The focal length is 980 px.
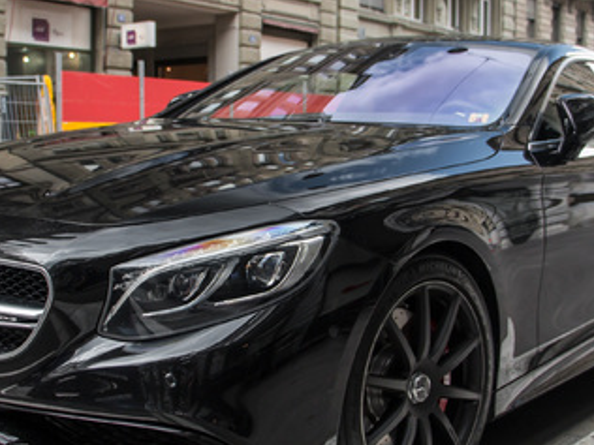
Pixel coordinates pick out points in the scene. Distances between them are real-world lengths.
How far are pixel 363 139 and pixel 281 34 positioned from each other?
2244cm

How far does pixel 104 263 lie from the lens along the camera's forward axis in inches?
88.5

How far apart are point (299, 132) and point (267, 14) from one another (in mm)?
21551

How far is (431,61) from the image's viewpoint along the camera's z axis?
3.84 meters

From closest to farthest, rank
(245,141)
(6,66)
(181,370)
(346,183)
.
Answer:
(181,370)
(346,183)
(245,141)
(6,66)

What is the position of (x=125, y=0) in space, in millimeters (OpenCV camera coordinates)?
(-3622, -4665, 20529)

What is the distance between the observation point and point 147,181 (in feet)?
8.64

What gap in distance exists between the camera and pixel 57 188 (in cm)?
265

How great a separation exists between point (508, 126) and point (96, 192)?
1515 mm

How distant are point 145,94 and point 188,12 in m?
7.46

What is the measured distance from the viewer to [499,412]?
3.14m

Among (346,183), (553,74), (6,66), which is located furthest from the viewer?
(6,66)

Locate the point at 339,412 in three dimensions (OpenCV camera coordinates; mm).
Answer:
(103, 463, 2387)

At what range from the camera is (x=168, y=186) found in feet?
8.41

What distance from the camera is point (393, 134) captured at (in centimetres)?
320

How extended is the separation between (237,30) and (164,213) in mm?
21533

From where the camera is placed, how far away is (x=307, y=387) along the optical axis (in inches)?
90.5

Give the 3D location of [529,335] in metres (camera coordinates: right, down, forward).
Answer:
(0.76, 0.37, 3.24)

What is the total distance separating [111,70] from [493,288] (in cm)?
1812

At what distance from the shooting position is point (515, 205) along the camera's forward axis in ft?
10.3

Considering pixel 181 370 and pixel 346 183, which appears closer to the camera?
pixel 181 370

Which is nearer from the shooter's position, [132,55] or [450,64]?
[450,64]
